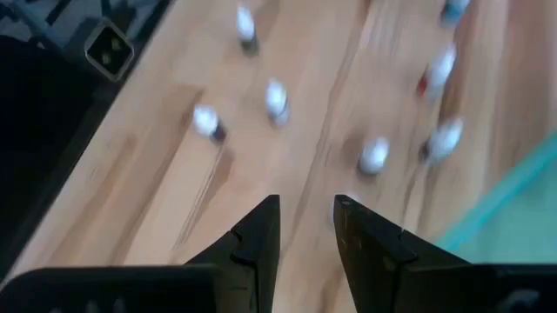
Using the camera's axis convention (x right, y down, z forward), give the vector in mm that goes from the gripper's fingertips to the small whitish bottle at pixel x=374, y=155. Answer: (56, -20, 97)
